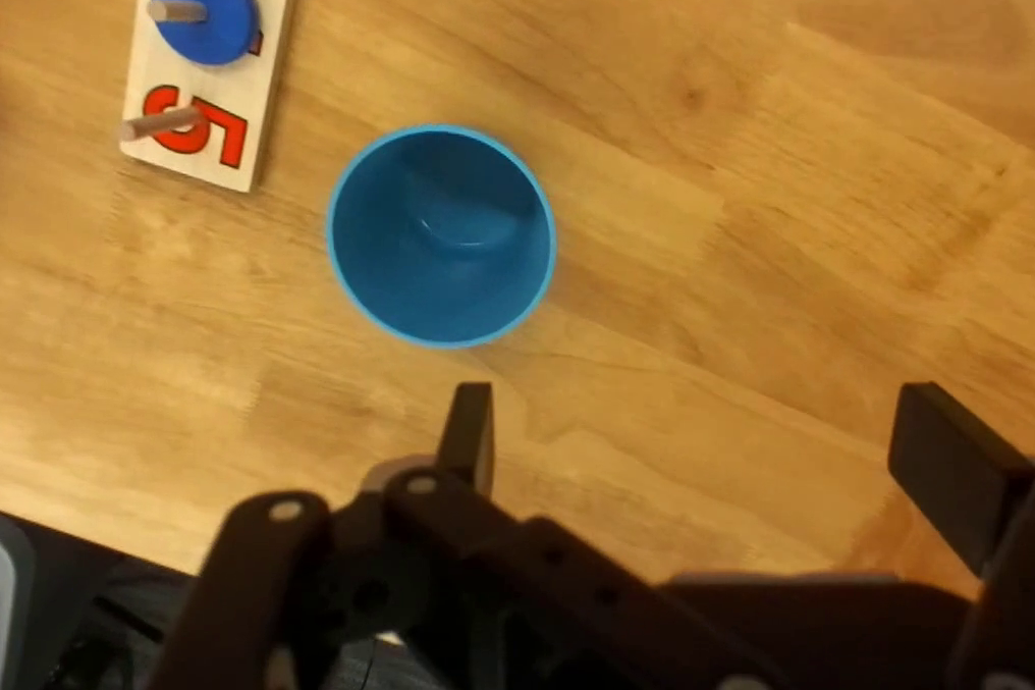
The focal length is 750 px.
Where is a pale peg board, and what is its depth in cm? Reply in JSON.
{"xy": [206, 75], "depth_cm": 30.3}
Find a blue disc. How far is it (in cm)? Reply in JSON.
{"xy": [221, 27], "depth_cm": 28.9}
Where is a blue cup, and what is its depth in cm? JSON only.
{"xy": [440, 243], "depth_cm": 33.9}
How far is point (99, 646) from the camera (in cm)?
125.6
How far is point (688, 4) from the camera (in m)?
0.304
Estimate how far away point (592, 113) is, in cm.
32.0
